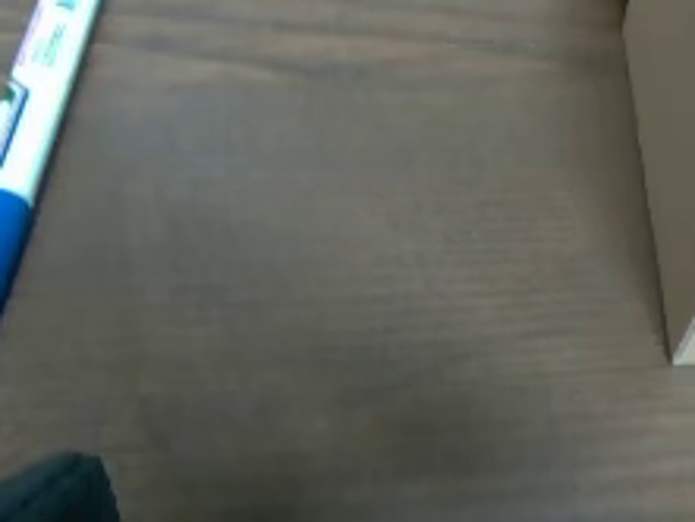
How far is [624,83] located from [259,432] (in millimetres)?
161

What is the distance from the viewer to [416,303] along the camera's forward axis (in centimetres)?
26.8

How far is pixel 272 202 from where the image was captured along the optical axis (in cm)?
28.7

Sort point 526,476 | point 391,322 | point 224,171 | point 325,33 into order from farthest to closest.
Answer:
point 325,33
point 224,171
point 391,322
point 526,476

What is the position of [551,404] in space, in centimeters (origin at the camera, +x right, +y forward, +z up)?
(5.0, 25.1, -3.5)

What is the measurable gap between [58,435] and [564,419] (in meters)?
0.114

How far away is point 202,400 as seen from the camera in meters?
0.251

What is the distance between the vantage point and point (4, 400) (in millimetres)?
252

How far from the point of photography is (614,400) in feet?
0.824

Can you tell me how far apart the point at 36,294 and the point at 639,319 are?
0.150 metres

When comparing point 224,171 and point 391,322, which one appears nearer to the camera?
point 391,322

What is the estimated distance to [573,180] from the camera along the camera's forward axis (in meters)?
0.294

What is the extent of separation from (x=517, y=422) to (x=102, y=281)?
0.352 feet

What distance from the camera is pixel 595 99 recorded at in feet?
1.032

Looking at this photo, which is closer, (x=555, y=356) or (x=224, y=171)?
(x=555, y=356)

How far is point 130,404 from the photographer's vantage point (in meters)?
0.251

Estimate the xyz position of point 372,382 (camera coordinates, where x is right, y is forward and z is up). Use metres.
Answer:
(0.007, 0.255, -0.029)

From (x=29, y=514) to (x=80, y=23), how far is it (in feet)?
0.784

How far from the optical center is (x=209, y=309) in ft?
0.875

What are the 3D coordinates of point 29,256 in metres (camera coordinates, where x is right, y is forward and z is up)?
(-0.076, 0.275, 0.002)

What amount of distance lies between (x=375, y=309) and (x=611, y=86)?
115 mm

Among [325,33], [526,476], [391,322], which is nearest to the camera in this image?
[526,476]
